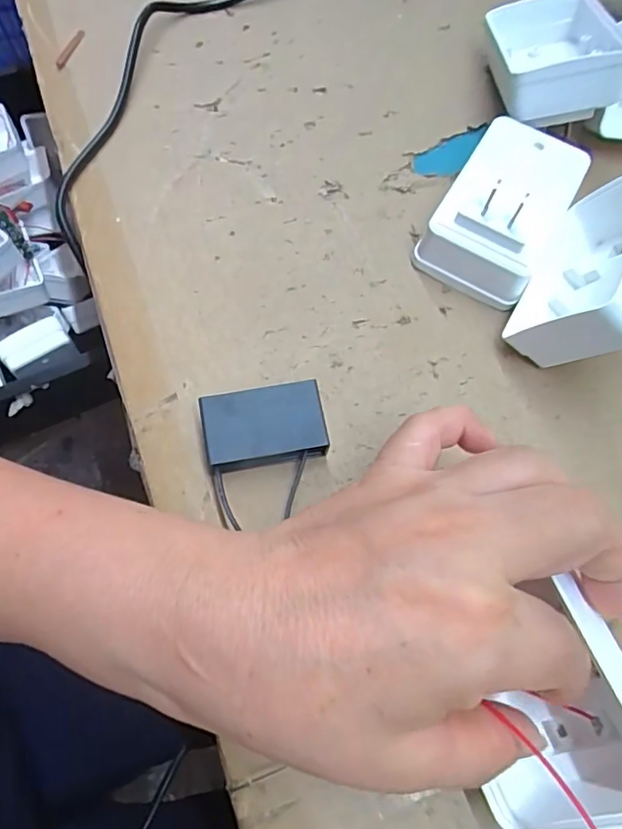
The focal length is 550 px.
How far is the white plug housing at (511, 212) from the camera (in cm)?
26.3
